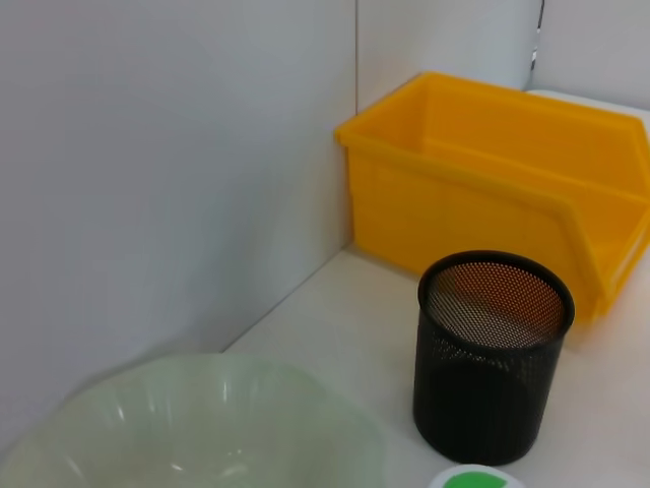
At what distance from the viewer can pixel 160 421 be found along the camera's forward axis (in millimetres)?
371

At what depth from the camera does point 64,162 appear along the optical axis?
0.987 ft

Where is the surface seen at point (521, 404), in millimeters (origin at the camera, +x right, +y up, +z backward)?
(112, -87, -343)

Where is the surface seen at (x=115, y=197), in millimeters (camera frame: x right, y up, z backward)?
(-108, 26, -332)

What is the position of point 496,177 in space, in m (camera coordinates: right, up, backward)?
(0.118, 0.046, -0.411)

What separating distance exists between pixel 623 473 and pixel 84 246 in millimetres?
332

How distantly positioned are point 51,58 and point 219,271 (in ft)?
0.617

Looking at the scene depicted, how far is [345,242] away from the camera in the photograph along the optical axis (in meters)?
0.551

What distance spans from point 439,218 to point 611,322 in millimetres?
150

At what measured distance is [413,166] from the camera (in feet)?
1.461

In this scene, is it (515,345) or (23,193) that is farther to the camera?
(515,345)

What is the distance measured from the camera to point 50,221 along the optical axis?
0.307 metres

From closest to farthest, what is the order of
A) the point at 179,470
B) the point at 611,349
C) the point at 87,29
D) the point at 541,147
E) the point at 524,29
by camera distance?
the point at 87,29 → the point at 179,470 → the point at 611,349 → the point at 541,147 → the point at 524,29

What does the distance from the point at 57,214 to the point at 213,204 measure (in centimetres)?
10.9

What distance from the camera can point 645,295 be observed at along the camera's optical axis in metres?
0.486

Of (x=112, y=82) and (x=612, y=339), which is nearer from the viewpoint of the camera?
(x=112, y=82)

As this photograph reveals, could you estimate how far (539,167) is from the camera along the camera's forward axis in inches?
20.50

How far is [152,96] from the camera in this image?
1.074 feet

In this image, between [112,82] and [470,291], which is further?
[470,291]

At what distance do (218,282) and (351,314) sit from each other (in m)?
0.114

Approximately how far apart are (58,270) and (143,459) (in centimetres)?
12.6

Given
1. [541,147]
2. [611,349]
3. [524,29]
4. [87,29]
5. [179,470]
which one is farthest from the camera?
[524,29]

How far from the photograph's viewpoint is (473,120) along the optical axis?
1.761 ft
